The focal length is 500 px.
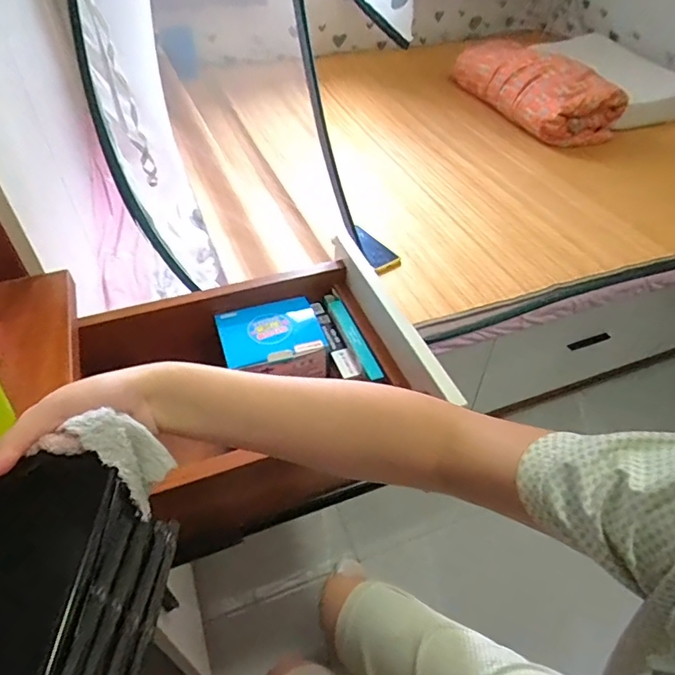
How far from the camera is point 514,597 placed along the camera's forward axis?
112.8 centimetres

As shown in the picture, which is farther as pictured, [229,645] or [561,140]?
[561,140]

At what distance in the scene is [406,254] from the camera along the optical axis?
1.145m

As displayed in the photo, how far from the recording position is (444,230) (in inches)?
48.01

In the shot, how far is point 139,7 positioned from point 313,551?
128.8 cm

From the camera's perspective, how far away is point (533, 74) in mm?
1532

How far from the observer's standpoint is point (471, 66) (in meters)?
1.808

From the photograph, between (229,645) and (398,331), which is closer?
(398,331)

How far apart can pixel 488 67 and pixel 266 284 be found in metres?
1.468

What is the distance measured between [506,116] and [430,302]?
37.60 inches

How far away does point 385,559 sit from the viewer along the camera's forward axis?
1189mm

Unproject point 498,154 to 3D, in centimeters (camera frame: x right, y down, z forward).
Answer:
(48.6, -55.3, 151.0)

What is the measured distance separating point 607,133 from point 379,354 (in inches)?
49.99

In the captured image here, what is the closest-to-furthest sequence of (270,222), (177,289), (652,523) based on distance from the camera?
(652,523), (177,289), (270,222)

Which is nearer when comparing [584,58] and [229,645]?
[229,645]

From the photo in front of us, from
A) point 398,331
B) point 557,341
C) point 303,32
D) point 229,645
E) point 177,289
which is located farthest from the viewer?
point 557,341

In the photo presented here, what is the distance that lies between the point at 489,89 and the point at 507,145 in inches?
11.67

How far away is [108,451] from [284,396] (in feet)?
0.377

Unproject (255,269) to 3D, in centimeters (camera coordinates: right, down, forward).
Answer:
(-16.3, -13.5, 99.5)

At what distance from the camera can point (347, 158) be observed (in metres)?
1.397

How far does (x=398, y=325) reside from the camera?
1.950ft

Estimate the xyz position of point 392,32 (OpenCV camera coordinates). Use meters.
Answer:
(0.092, -0.513, 0.840)

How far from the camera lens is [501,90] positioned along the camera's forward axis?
162.7cm
